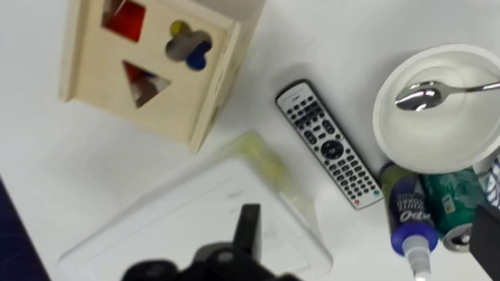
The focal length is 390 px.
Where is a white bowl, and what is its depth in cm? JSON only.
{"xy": [437, 140], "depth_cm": 48.9}
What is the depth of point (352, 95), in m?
0.491
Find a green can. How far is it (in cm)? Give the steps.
Pixel: (453, 189)
Edges: (448, 173), (468, 248)
Size in pixels = sqrt((468 - 448)**2 + (248 - 173)**2) = 78 px
Actual size ~ 9.1 cm
Depth = focal length * actual size / size in pixels = 390 * 9.1 / 78 = 45.5 cm
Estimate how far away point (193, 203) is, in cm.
45.5
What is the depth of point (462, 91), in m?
0.439
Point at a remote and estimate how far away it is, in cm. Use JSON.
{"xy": [299, 102], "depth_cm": 48.2}
